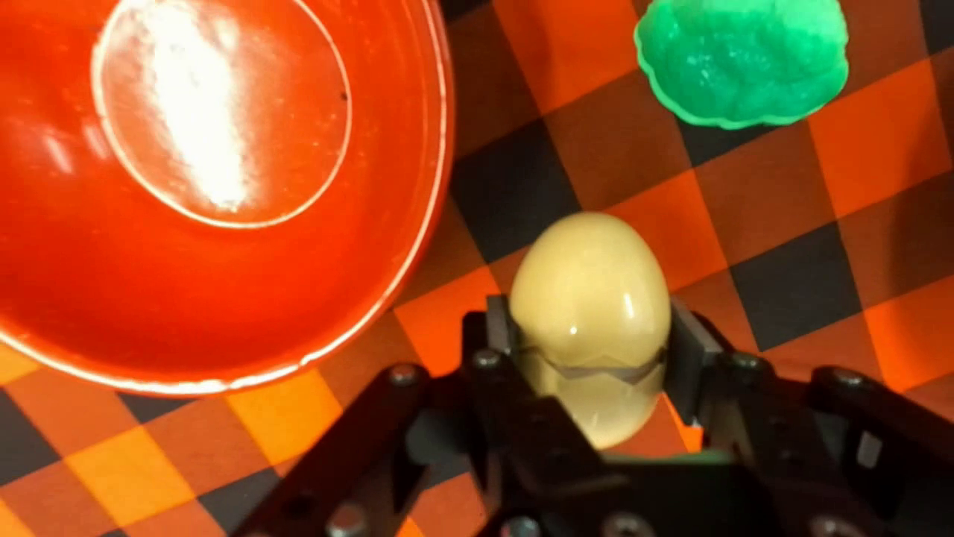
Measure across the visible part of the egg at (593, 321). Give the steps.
Physical size ~ 6.4 cm
Edge pixels: (572, 214), (617, 444)
Size in pixels = sqrt((617 - 572)**2 + (444 - 214)**2) = 234 px
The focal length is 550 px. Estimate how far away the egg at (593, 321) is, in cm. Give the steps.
Depth = focal length * physical size / size in pixels = 550 * 6.4 / 234 = 15.0 cm
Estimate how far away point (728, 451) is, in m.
0.107
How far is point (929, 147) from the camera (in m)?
0.189
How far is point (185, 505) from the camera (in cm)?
24.6
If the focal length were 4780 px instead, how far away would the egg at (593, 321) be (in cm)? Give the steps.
Depth = focal length * physical size / size in pixels = 4780 * 6.4 / 234 = 130.7 cm
